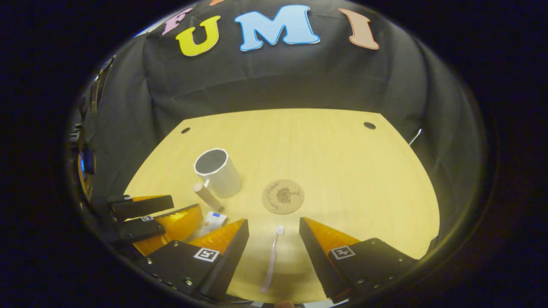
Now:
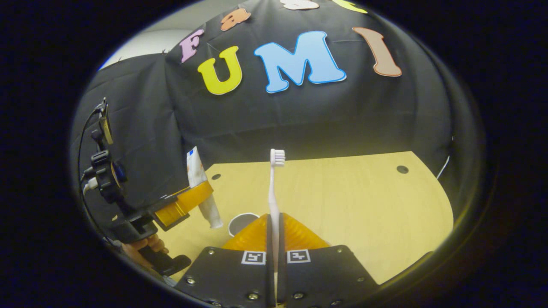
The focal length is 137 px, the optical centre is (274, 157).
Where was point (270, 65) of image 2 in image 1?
[248, 28]
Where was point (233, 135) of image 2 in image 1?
[204, 92]
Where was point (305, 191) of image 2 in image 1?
[271, 135]
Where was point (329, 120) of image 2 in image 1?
[299, 76]
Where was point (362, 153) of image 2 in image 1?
[329, 108]
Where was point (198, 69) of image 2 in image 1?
[176, 37]
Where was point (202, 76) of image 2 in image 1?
[179, 42]
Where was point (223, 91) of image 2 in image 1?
[197, 52]
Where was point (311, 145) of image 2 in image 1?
[279, 98]
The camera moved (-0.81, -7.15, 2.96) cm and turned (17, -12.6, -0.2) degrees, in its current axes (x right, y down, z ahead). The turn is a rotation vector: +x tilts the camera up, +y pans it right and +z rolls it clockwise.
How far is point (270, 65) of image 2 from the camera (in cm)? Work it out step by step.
Match in image 1: (248, 28)
Lens distortion: too large to triangulate
Depth by eye ≈ 51.1 cm
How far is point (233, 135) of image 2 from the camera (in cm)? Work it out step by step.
Match in image 1: (204, 92)
Lens distortion: too large to triangulate
Depth by eye ≈ 80.4 cm
